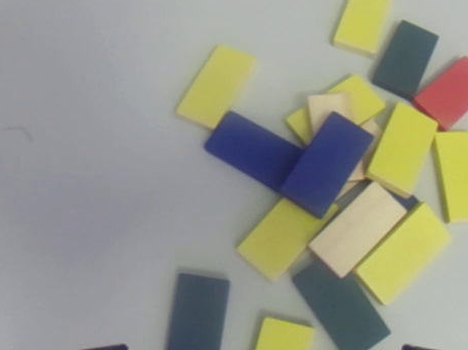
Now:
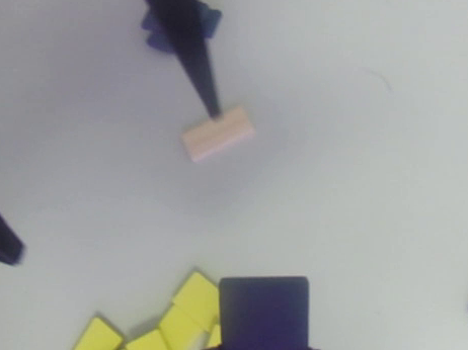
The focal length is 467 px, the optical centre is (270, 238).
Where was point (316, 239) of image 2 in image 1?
out of view
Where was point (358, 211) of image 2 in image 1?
[21, 291]
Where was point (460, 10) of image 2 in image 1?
[103, 10]
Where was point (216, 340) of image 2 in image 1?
out of view
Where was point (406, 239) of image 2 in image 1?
[73, 305]
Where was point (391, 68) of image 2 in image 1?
[31, 114]
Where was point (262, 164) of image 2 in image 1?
out of view
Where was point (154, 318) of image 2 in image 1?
out of view
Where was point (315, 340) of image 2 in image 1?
out of view
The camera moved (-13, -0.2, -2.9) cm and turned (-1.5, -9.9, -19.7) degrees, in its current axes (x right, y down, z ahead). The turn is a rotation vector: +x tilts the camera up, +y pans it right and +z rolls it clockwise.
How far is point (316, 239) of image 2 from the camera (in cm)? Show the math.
Same point in image 1: out of view, so can't triangulate
Depth: about 24.5 cm
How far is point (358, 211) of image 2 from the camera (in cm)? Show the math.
Same point in image 1: (21, 291)
Lens distortion: too large to triangulate
Depth: about 24.5 cm
